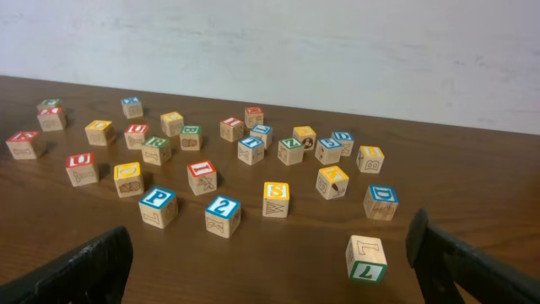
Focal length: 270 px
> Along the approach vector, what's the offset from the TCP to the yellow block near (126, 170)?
22.6 cm.
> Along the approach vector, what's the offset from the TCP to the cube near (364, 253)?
12.4 cm.
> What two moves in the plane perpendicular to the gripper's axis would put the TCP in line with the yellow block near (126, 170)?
Left by 17.7 cm and down by 9.2 cm.
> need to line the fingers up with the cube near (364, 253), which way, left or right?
Right.
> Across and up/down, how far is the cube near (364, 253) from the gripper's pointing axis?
Right by 9.2 cm and down by 12.5 cm.
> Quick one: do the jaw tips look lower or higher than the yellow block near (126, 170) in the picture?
Lower.
